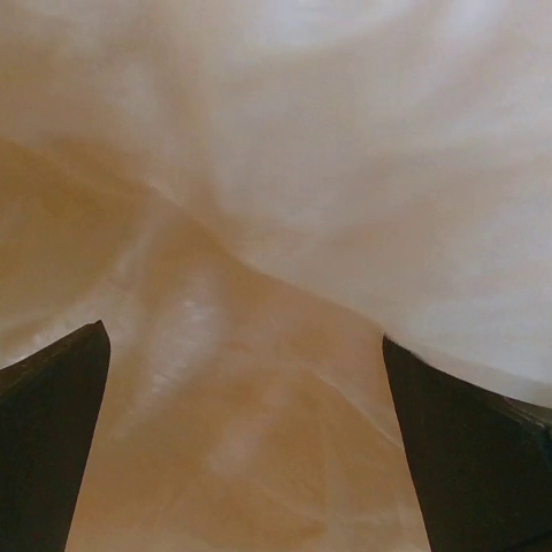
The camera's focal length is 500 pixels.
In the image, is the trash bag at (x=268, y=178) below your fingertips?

No

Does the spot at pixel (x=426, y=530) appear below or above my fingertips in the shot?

Below

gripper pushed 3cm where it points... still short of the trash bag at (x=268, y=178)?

Yes

